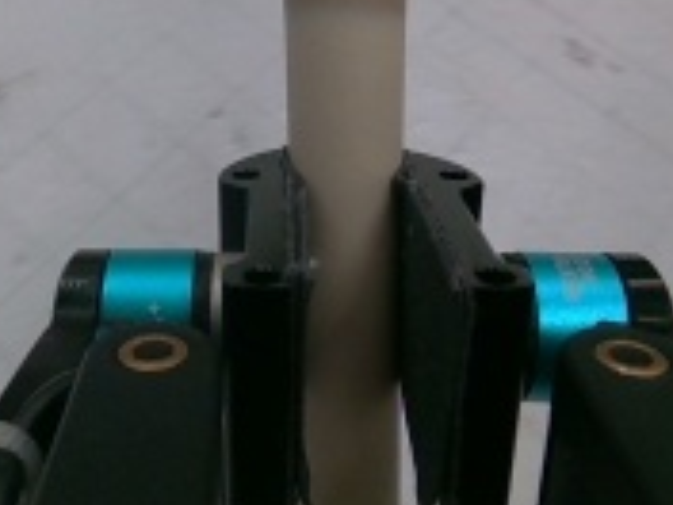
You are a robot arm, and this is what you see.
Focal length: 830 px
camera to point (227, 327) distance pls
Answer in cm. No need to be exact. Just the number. 8
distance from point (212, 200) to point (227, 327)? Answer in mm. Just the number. 108
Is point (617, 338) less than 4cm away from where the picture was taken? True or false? false
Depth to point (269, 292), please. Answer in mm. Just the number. 77
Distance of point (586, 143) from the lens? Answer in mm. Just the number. 205
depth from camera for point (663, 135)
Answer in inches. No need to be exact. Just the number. 8
